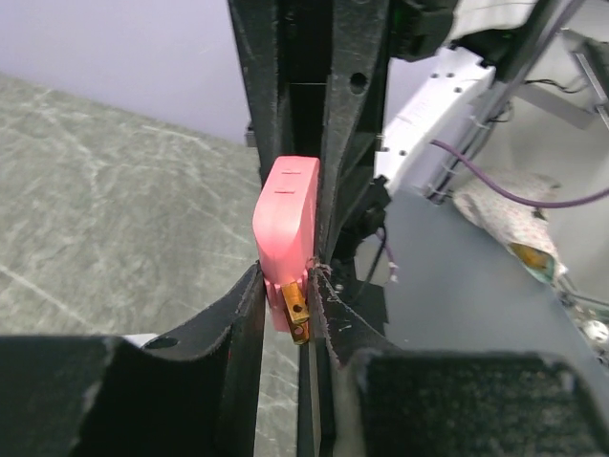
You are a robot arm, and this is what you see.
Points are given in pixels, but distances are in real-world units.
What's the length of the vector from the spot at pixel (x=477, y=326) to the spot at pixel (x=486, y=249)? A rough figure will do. 232 mm.
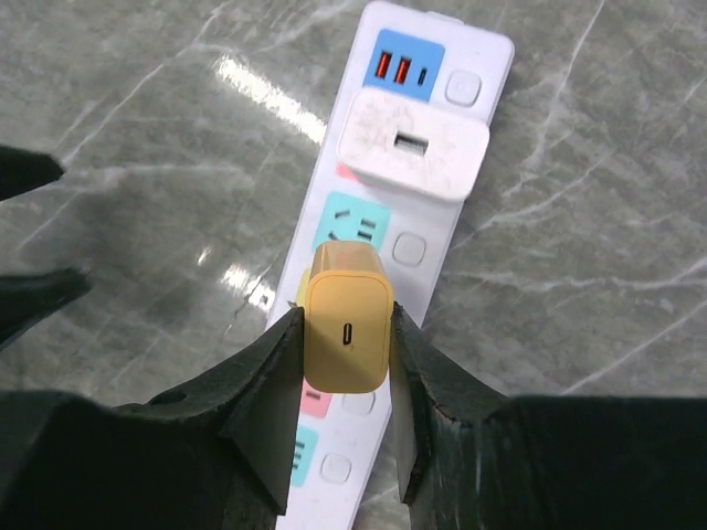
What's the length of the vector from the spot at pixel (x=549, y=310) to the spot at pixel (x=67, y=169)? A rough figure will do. 304 mm.
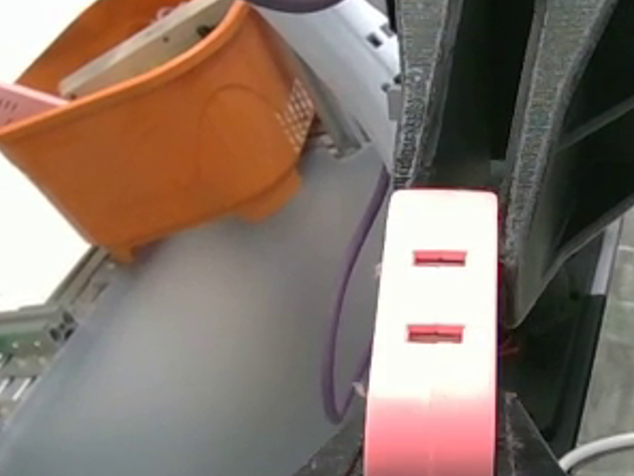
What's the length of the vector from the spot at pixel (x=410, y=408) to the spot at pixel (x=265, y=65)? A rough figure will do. 707 mm.
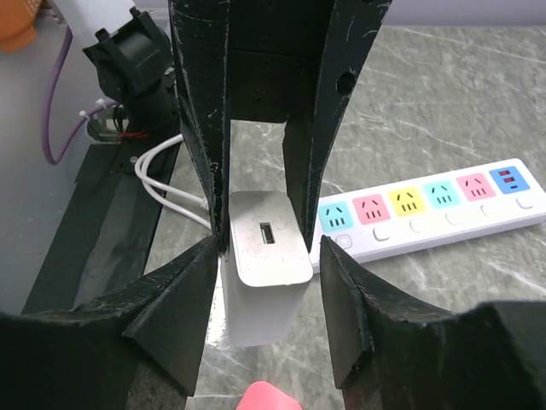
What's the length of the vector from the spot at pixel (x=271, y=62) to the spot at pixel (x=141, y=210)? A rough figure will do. 322 mm.
